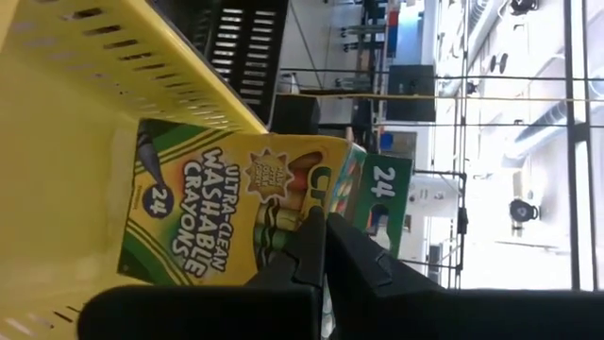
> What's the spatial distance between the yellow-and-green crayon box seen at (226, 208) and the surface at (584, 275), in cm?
294.8 cm
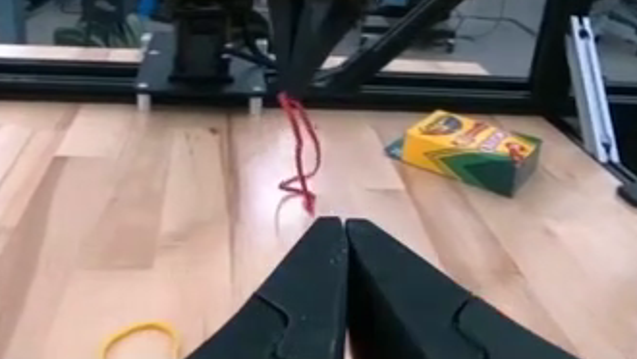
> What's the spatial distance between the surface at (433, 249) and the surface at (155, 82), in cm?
32.6 cm
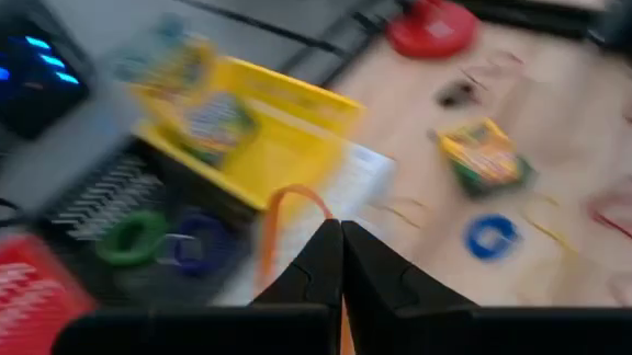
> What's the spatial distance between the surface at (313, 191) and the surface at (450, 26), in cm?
46.3 cm
